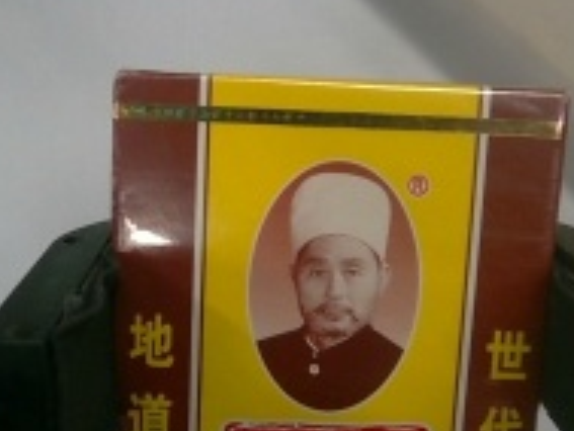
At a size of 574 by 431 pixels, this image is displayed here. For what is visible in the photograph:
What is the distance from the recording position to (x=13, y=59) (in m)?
0.201

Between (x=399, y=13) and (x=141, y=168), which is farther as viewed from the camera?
(x=399, y=13)

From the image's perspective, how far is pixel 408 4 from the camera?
206 mm

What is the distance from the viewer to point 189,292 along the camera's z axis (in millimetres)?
84

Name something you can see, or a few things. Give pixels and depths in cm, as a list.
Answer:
- yellow-and-maroon box [335,320]: 8.5 cm

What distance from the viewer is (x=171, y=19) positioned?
206mm

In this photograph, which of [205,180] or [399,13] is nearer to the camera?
[205,180]

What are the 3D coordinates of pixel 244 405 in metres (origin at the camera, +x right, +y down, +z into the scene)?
(-0.006, 0.025, 0.085)

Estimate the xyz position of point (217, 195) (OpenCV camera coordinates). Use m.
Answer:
(-0.009, -0.002, 0.083)

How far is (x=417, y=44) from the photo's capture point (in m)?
0.200

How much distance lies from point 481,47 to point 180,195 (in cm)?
14.4

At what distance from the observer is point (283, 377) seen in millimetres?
85

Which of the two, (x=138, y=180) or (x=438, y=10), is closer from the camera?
(x=138, y=180)

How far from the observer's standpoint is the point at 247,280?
84 mm

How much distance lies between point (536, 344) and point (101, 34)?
165 mm

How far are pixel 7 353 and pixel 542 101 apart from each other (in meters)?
0.068

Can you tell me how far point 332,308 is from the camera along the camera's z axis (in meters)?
0.085

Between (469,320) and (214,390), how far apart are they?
3.4cm
